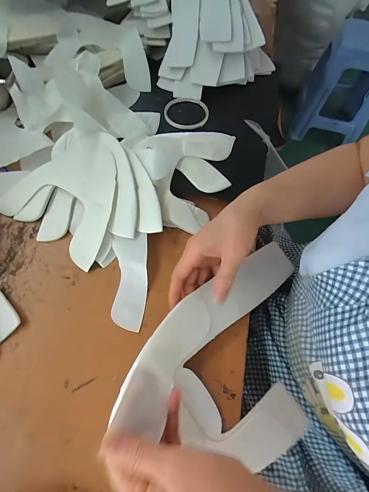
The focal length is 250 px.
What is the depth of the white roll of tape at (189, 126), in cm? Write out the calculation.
Edges: (163, 114), (209, 114)
Actual size ≈ 8.7 cm
Apparent size = 209 - 163 = 46 px
Depth = focal length * actual size / apparent size = 250 * 8.7 / 46 = 47.3 cm
